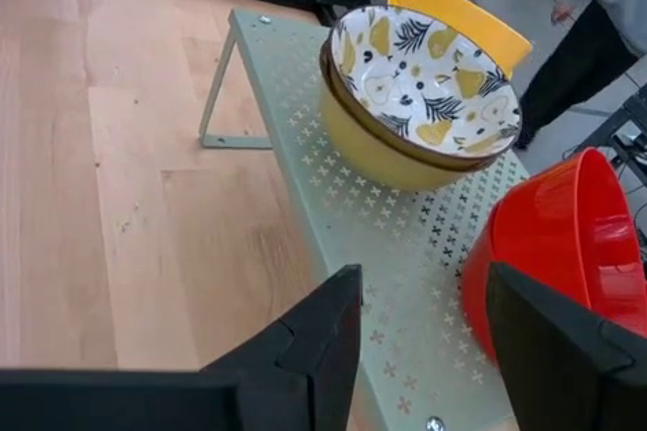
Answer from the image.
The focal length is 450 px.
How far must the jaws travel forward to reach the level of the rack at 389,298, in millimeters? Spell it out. One hundred four millimetres
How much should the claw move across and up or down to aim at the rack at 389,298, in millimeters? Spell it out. Left: five millimetres / down: seventy-one millimetres
